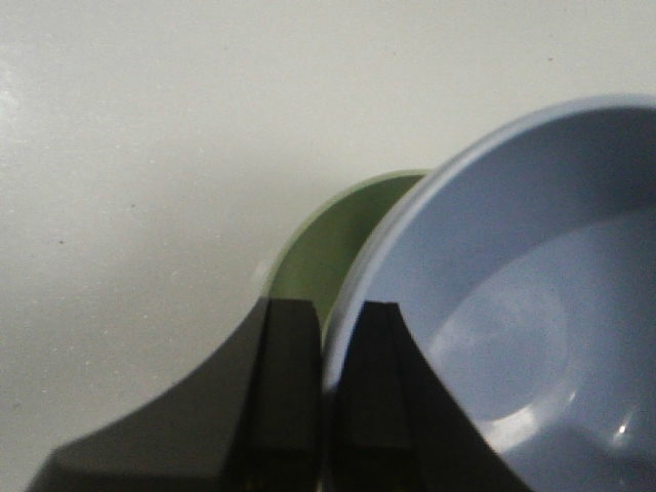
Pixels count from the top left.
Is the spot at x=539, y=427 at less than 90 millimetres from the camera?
no

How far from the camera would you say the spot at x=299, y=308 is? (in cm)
11.1

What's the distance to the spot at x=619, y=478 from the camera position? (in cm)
15.1

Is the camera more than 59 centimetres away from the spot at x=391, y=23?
no

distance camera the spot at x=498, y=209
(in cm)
13.8

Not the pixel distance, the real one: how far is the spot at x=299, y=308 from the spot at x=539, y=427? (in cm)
9.5

